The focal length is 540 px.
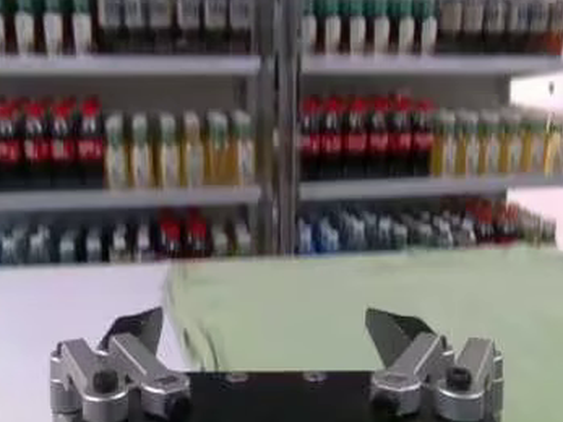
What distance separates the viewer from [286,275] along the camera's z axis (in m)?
0.67

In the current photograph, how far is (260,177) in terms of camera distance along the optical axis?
5.046 ft

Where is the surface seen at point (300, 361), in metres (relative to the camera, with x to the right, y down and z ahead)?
(0.016, 0.130, 0.474)

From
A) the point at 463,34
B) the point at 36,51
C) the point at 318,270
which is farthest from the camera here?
the point at 463,34

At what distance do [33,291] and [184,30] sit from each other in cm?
103.9

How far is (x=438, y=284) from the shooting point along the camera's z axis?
65.7cm

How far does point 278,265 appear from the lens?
697mm

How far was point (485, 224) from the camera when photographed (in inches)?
67.88

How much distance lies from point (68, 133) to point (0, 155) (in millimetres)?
187

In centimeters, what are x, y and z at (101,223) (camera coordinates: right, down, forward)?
(-58.3, 3.9, 168.4)

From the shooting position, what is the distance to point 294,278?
65.7cm

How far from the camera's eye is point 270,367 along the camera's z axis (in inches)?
18.07

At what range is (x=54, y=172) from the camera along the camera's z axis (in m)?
1.42

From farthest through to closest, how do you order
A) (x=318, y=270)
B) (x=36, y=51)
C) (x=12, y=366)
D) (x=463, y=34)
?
(x=463, y=34) → (x=36, y=51) → (x=318, y=270) → (x=12, y=366)

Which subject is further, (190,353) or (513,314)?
(513,314)

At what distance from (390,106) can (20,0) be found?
109.1 centimetres

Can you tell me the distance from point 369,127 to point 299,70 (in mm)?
303

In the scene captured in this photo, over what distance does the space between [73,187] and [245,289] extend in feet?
3.22

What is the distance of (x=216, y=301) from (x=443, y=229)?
1.25 m

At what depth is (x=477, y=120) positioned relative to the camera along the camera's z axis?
66.31 inches

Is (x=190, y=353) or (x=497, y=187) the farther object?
(x=497, y=187)

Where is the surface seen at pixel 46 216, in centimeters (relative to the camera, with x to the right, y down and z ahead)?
(-74.8, 1.8, 163.7)

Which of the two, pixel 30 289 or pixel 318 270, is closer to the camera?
pixel 30 289
